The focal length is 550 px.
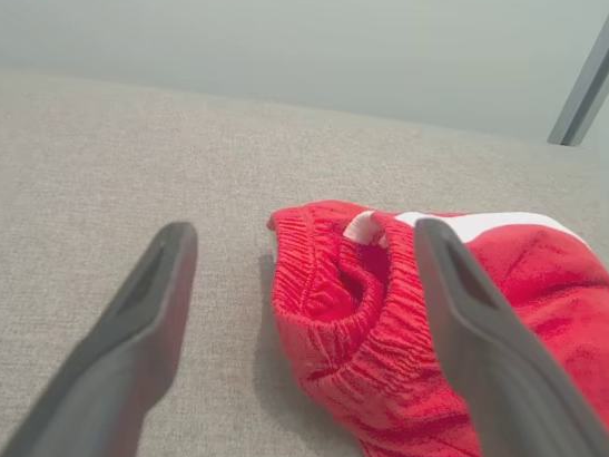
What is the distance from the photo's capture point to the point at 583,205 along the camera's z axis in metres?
0.400

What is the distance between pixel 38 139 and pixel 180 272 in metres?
0.285

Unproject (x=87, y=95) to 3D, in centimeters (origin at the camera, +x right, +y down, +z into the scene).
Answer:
(-16.0, -9.7, 39.8)

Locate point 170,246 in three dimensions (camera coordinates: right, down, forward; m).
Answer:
(-0.023, 0.003, 0.095)

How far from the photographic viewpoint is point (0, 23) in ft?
2.069

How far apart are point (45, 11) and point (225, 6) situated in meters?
0.212

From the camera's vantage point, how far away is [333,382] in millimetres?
193

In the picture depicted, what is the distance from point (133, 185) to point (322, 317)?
0.152m

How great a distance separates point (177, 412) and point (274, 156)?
7.71 inches

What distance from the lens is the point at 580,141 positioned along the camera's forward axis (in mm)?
851

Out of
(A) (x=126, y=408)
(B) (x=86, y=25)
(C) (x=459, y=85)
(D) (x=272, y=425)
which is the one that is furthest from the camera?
(C) (x=459, y=85)

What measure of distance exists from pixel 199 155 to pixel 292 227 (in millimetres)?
135

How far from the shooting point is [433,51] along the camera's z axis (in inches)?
28.66

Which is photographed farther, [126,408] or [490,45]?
[490,45]

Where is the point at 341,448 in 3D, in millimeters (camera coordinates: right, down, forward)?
(13, 80, 211)

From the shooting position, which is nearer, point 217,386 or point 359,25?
point 217,386

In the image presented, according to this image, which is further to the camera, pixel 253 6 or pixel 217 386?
pixel 253 6

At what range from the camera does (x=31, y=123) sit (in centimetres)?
34.7

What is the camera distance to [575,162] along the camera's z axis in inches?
18.52

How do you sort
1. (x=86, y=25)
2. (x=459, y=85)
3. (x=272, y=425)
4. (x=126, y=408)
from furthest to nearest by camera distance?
1. (x=459, y=85)
2. (x=86, y=25)
3. (x=272, y=425)
4. (x=126, y=408)

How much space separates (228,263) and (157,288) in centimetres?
18.6

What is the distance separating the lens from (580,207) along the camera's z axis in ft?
1.300

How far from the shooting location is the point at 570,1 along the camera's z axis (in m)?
0.707
